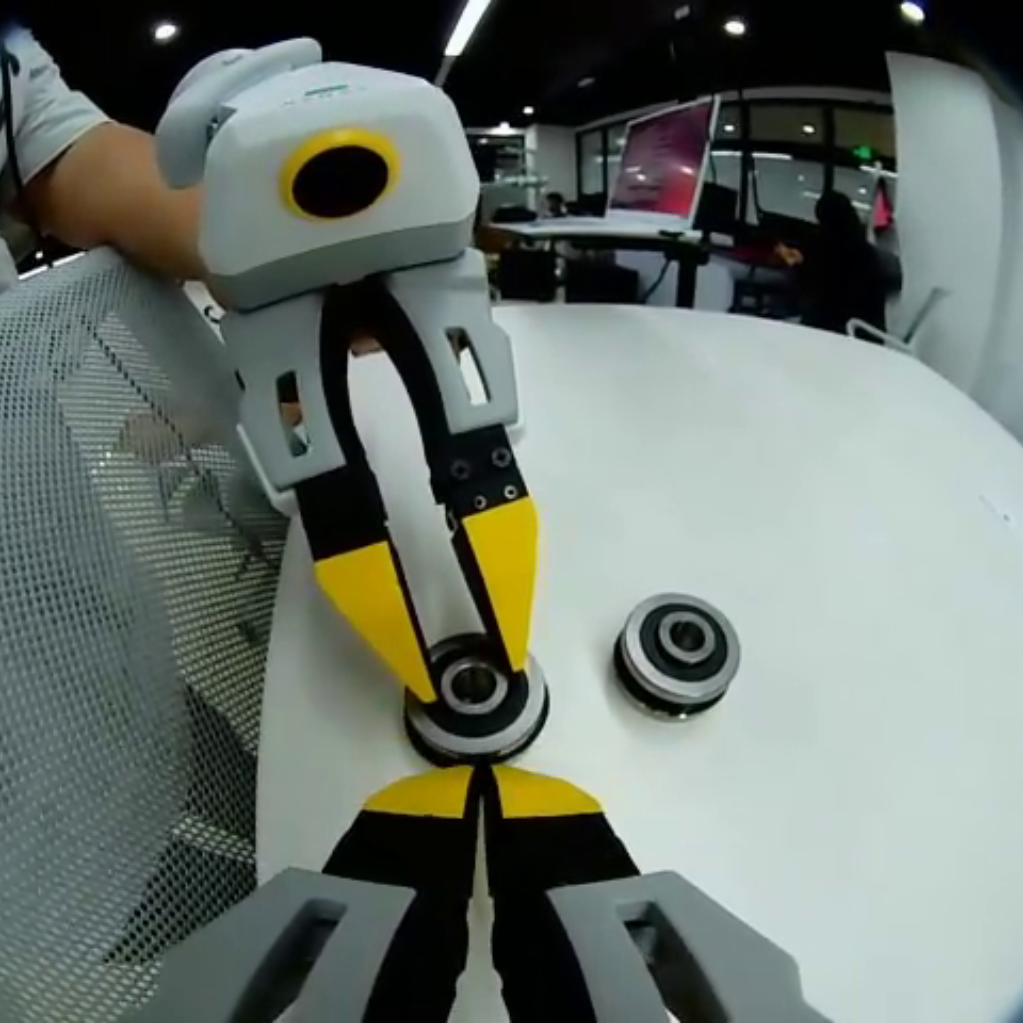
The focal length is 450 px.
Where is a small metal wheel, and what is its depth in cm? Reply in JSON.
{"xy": [486, 715], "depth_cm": 11.9}
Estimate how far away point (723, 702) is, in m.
0.13
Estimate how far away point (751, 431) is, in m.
0.27
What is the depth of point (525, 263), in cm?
301.5
